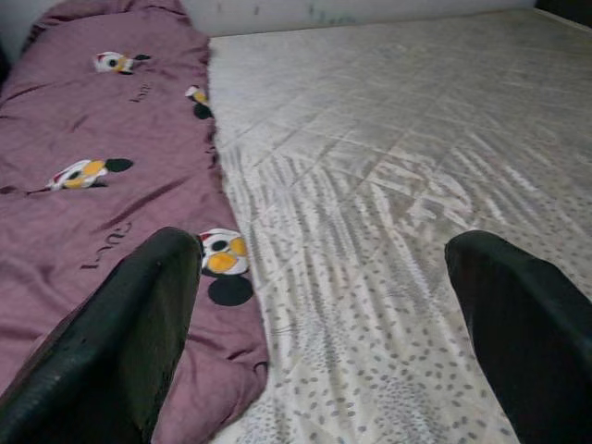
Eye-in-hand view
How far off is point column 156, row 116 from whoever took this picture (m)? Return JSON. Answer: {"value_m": 0.776}
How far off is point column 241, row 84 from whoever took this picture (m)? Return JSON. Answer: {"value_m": 0.949}
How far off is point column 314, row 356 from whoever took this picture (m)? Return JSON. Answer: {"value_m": 0.415}
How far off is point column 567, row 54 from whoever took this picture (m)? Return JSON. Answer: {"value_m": 1.059}
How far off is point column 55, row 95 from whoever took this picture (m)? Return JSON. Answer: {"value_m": 0.852}
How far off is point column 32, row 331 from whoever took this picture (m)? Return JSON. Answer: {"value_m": 0.413}
